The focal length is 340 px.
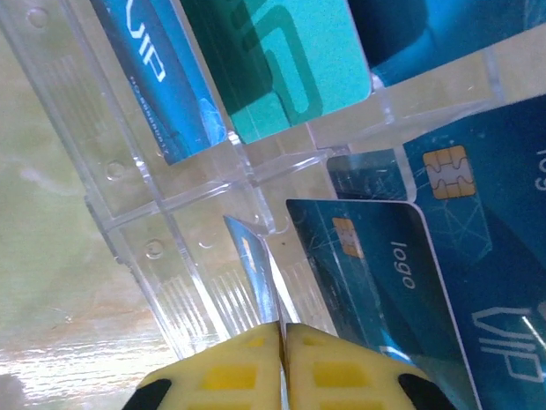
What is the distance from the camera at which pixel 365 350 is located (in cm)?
7.3

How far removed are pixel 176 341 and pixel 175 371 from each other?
3.94 inches

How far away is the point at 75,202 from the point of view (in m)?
0.142

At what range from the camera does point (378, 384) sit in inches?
2.40

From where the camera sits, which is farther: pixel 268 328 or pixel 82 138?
pixel 82 138

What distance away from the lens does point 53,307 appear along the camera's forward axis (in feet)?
0.480

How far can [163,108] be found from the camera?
0.339 feet

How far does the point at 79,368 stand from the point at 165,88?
0.431ft

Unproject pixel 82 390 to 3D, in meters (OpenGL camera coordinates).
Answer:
(-0.086, -0.083, -0.154)

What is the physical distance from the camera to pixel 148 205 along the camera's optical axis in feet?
0.485

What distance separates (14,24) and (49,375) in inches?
5.66

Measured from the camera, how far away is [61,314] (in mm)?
147

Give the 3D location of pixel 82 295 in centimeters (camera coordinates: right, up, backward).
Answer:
(-8.2, -3.9, -14.8)

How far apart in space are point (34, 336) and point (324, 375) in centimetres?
13.7

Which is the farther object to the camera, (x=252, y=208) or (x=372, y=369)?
(x=252, y=208)

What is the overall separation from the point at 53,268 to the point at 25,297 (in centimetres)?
1.7

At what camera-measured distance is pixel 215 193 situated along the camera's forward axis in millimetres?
153

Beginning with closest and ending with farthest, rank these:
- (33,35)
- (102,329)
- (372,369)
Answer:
(372,369), (33,35), (102,329)

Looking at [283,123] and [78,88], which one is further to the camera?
[78,88]

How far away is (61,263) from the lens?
0.474ft

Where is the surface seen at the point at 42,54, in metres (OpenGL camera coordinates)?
(-0.089, 0.058, -0.132)

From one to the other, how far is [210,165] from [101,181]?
45mm

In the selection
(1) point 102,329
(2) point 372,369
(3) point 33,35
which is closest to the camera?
(2) point 372,369
